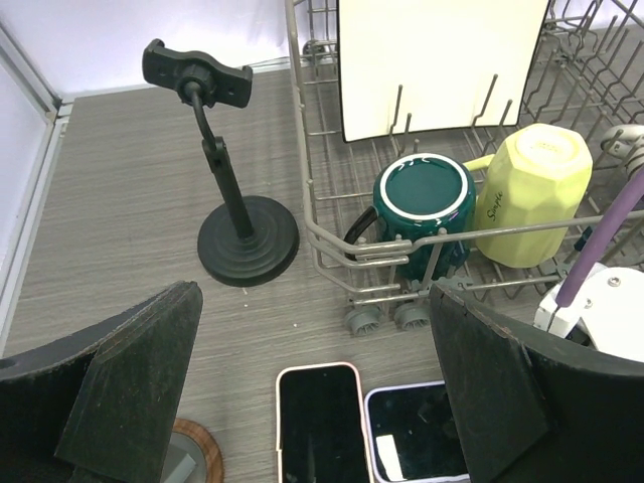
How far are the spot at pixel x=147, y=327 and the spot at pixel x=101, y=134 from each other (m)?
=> 0.546 metres
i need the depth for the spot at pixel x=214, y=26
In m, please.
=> 0.578 metres
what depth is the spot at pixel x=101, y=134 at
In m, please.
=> 0.547 metres
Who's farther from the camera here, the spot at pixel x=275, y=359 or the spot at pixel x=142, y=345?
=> the spot at pixel x=275, y=359
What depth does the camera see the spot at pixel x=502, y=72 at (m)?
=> 0.427 metres
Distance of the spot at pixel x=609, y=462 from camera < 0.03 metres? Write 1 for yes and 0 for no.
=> 0
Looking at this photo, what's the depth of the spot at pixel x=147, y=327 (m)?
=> 0.103 metres
